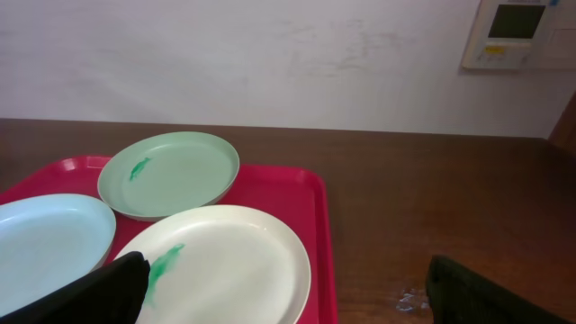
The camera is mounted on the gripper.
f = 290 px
- forward reach from fingertips to the mint-green plate at [171, 171]: 33.0 cm
- tool tip to the paler blue-green plate at [45, 238] along axis: 18.7 cm
- required lateral move for the paler blue-green plate at [45, 238]: left
- TCP lateral offset to the mint-green plate at [171, 171]: left 17.8 cm
- side shift to align with the white plate at [235, 261]: left 5.4 cm
